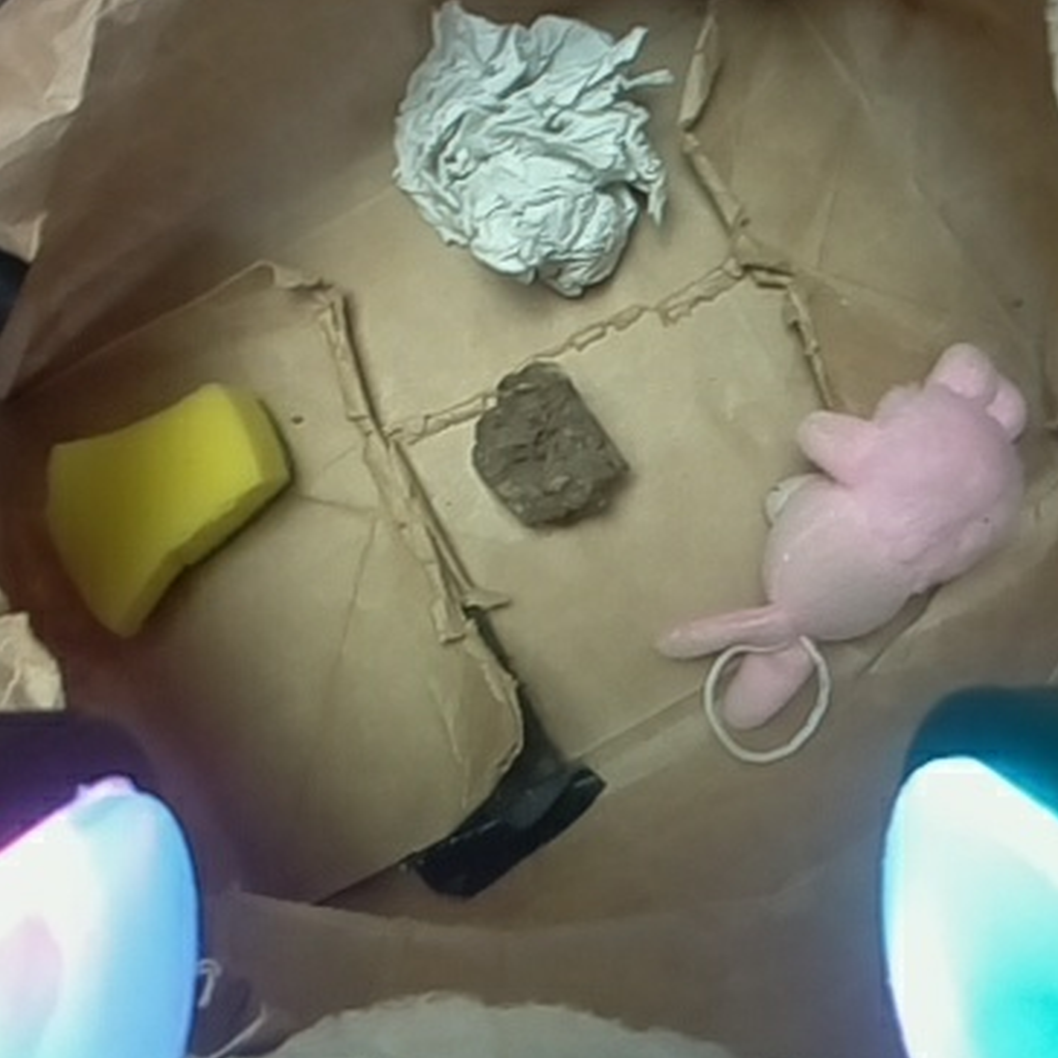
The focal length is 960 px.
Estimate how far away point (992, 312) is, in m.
0.24
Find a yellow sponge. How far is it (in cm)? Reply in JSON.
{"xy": [161, 501], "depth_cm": 21.8}
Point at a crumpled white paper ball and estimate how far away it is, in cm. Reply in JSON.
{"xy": [533, 140], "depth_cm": 21.5}
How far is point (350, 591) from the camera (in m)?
0.24
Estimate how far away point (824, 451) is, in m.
0.21
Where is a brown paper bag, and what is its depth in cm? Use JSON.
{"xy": [207, 50], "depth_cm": 21.3}
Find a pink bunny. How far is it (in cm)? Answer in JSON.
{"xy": [896, 507], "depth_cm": 20.4}
